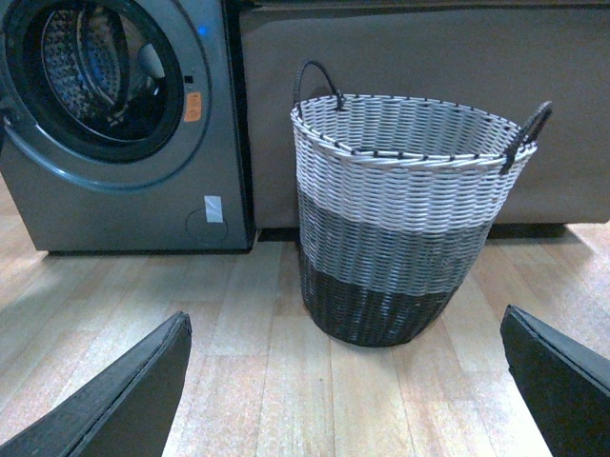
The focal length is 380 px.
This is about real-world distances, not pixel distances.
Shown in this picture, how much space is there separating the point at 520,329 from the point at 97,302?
982mm

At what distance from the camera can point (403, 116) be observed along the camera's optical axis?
2.760 ft

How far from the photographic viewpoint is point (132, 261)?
1.024m

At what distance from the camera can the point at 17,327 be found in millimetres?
830

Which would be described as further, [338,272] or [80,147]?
[80,147]

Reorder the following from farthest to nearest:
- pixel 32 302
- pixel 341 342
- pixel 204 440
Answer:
1. pixel 32 302
2. pixel 341 342
3. pixel 204 440

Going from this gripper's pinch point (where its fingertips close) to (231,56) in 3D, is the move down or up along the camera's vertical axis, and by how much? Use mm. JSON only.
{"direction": "up", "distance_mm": 386}

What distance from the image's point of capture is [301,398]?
66.3cm

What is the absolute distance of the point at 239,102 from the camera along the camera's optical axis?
2.765 ft

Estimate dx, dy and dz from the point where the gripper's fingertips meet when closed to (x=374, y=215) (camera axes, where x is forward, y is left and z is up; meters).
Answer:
(0.500, -0.101, 0.050)

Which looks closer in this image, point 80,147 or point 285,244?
point 80,147

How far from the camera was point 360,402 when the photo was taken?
2.171 feet

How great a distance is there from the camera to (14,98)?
31.58 inches

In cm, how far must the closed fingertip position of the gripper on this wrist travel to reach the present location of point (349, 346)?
70.8

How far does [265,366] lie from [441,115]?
2.078 ft

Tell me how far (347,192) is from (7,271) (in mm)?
956

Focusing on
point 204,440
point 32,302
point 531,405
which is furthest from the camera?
point 32,302

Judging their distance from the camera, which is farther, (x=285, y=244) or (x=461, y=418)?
(x=285, y=244)

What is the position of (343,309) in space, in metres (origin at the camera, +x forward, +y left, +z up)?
(0.737, -0.074, -0.149)

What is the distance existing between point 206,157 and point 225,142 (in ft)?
0.195

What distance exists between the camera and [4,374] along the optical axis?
724mm

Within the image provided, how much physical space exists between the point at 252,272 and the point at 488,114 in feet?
2.122

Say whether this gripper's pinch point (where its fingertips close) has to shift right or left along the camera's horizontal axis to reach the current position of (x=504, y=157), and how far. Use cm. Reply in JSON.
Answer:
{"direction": "right", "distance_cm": 28.2}

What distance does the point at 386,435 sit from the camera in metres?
0.607

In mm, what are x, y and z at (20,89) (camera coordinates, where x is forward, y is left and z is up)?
(798, 605, 305)

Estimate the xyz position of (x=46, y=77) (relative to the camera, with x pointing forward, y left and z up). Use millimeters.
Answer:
(849, 585, 352)

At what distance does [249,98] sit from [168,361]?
32.59 inches
